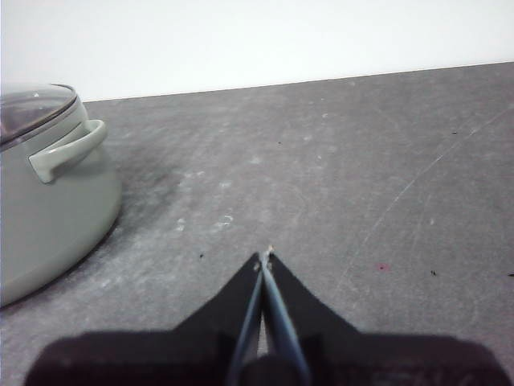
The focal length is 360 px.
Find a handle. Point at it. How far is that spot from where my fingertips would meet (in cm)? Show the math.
Where the fingertips would meet: pixel (263, 261), depth ≈ 13.4 cm
Handle: pixel (45, 161), depth ≈ 28.0 cm
Forward = object depth − fingertip depth = 28.0 − 13.4 = 14.6 cm
Right of the fingertips ≈ -16.8 cm
Down from the fingertips ≈ -5.0 cm
Straight-line distance = √(forward² + right² + down²) = √(14.6² + (-16.8)² + (-5.0)²) = 22.8 cm
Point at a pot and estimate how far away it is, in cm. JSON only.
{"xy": [61, 186], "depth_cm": 30.2}
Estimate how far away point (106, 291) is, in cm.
31.5
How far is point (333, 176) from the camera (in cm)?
41.3
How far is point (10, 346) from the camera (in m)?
0.28
